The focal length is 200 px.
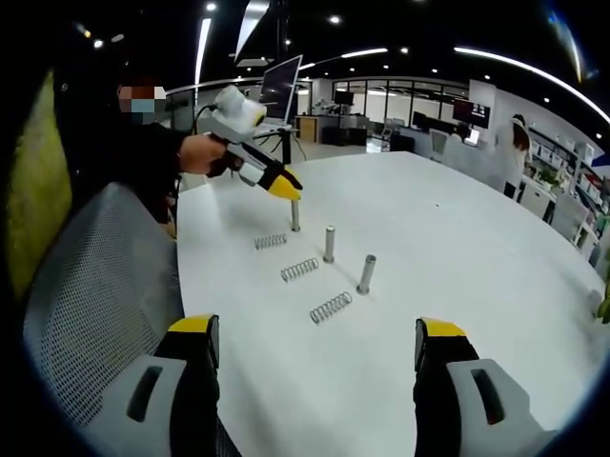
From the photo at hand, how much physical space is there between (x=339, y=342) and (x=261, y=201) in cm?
36.3

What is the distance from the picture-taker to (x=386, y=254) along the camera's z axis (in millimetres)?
309

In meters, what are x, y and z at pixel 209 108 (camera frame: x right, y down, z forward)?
(-0.157, -0.189, 0.234)

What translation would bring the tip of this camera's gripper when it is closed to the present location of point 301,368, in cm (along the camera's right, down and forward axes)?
(-1.5, 7.3, 4.0)

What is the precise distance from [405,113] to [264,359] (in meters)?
6.20

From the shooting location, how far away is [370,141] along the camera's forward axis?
4770mm

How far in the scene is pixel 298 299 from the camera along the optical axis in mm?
239

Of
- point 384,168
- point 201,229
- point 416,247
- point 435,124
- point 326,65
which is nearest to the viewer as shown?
point 416,247

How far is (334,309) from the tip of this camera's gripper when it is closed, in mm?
108

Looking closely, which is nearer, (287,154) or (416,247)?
(416,247)

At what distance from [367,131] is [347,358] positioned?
5651 mm

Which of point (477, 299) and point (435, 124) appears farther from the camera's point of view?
point (435, 124)

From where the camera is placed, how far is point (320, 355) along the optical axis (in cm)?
17.9

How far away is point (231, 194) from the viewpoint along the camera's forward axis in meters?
0.50

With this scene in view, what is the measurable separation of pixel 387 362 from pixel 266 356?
12.5 cm

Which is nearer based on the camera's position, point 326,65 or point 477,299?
point 477,299

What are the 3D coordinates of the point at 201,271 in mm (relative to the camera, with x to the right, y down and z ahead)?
(-169, 60, 270)

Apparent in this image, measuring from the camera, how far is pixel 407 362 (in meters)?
0.16

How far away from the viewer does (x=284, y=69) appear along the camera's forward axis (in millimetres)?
513

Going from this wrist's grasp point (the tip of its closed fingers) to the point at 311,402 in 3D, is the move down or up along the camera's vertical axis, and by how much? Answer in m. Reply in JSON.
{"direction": "down", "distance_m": 0.094}

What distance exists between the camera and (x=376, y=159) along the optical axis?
32.70 inches

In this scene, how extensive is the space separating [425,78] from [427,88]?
11.79 inches

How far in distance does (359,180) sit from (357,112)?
5839mm

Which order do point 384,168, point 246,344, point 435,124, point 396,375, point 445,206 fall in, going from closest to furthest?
point 396,375
point 246,344
point 445,206
point 384,168
point 435,124

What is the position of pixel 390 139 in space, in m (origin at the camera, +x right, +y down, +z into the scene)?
(1.828, -2.200, 4.172)

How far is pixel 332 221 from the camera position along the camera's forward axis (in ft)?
1.27

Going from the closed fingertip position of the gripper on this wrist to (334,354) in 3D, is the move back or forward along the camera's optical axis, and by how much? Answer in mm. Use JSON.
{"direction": "forward", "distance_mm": 54}
